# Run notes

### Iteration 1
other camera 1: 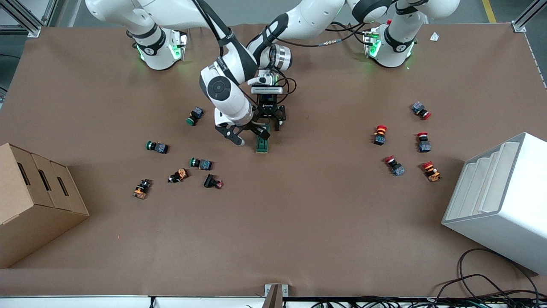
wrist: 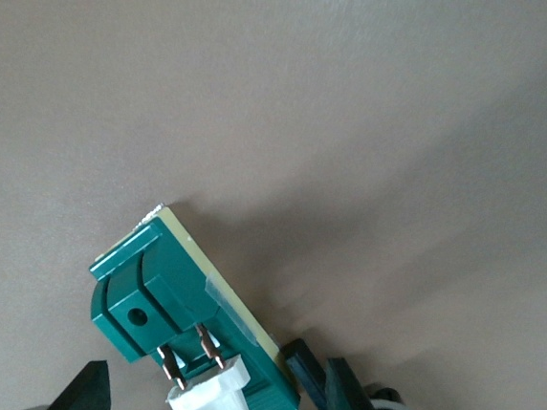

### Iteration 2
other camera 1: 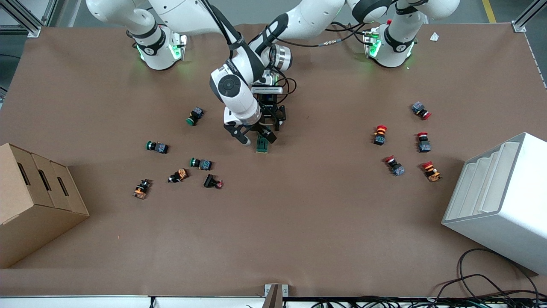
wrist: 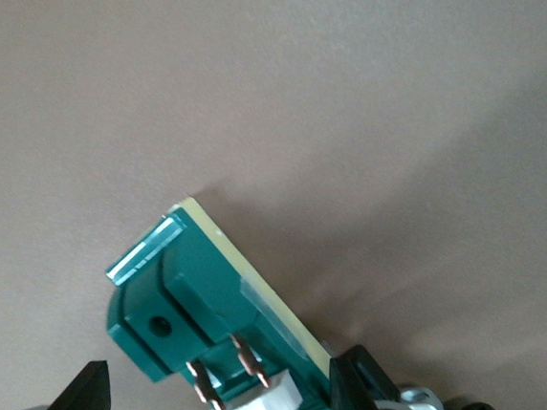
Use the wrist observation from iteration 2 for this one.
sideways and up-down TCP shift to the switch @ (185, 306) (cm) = left by 1 / up by 4
